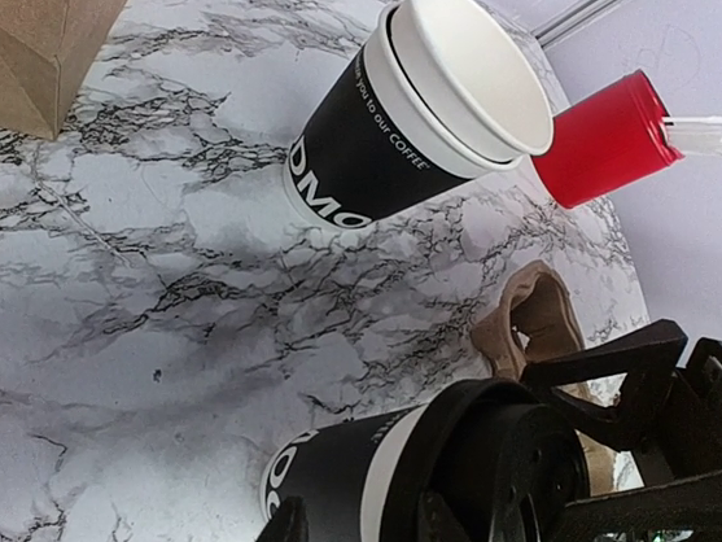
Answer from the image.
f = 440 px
the point at (451, 0) ↔ the small black cup seen at (349, 479) distance: 18.4 centimeters.
the small black cup seen at (349, 479) depth value: 10.5 centimeters.
range to the point at (647, 380): 15.8 centimeters.
